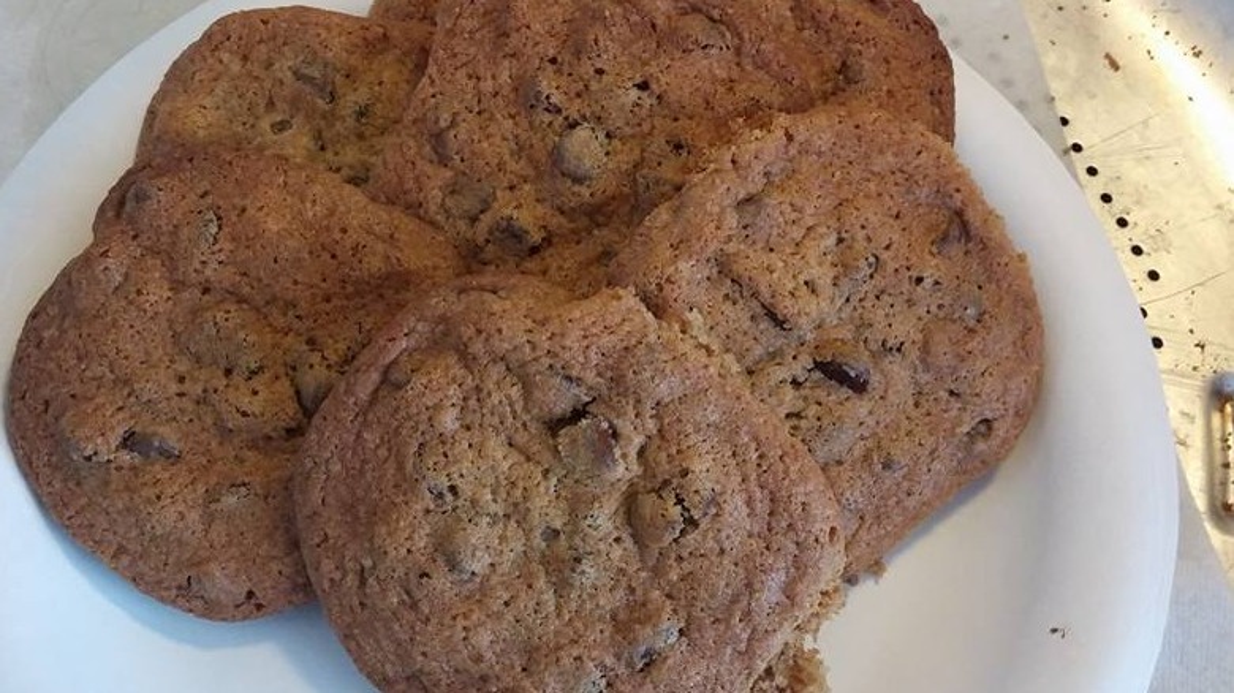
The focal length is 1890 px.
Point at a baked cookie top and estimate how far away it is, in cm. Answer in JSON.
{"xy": [204, 369], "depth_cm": 35.8}
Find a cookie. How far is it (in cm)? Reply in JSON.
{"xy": [856, 306], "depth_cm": 35.7}
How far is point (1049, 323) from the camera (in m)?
0.382
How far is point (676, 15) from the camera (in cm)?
37.7
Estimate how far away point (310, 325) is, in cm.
36.0
